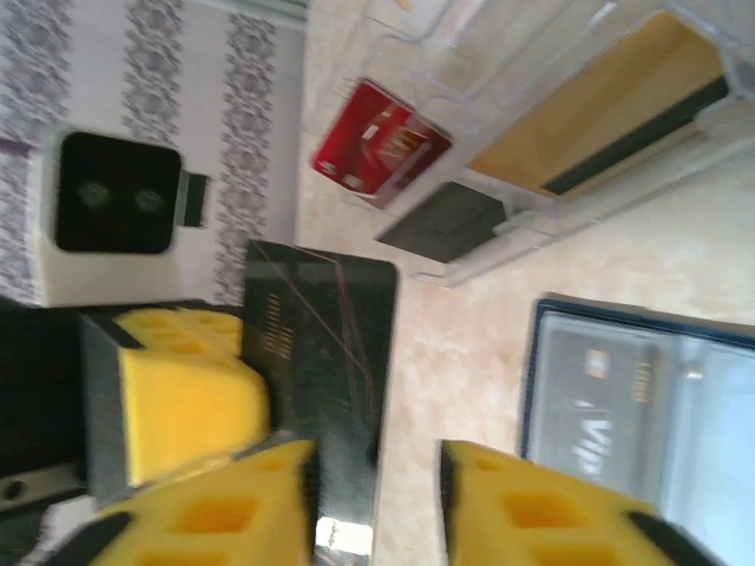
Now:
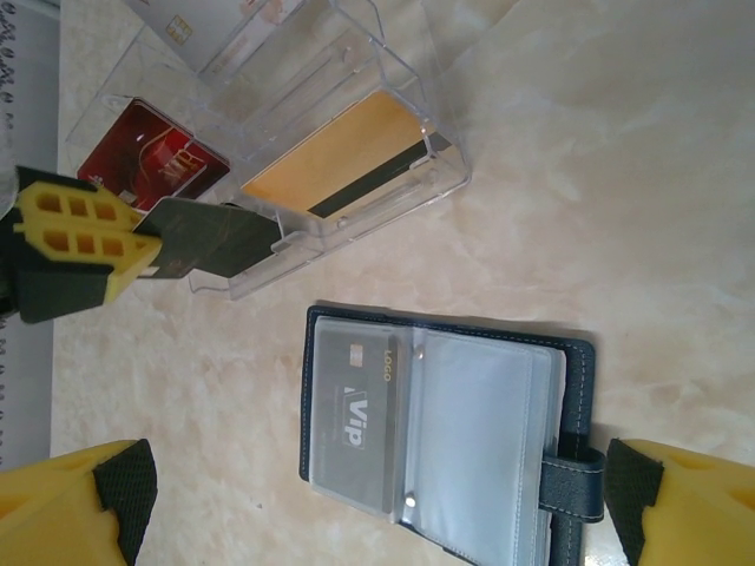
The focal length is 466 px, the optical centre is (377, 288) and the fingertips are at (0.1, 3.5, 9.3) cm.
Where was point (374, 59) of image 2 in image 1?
out of view
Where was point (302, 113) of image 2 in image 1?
[540, 68]
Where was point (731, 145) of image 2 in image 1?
out of view
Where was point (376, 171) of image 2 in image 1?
[638, 130]
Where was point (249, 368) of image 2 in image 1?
[463, 361]
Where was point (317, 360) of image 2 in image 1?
[545, 363]
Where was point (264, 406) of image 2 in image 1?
[478, 404]
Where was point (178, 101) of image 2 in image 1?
[402, 75]
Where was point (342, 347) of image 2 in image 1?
[579, 352]
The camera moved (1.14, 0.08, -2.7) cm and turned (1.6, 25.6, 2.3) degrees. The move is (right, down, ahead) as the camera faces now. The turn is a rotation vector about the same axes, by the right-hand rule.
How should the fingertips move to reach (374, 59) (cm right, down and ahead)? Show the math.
Same point in image 1: out of view, so can't triangulate
Depth ~ 18.3 cm
Right of the camera = (x - centre x) * depth / focal length = (374 - 377) * 18.3 / 466 = -0.1 cm
Down from the camera = (y - centre y) * depth / focal length = (59 - 288) * 18.3 / 466 = -9.0 cm
Offset = (right, down, depth) - fingertips = (-0.1, -9.0, 18.3) - (0.1, 3.5, 9.3) = (-0.2, -12.5, 9.0) cm
Is that point where the fingertips would close? no
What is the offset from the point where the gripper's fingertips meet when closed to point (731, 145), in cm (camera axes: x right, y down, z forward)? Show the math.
Same point in image 1: out of view, so can't triangulate
Depth ~ 15.1 cm
Right of the camera ~ 11.7 cm
Down from the camera ~ -4.7 cm
Offset = (right, down, depth) - fingertips = (11.7, -4.7, 15.1) - (0.1, 3.5, 9.3) = (11.6, -8.2, 5.8) cm
Is that point where the fingertips would close? no
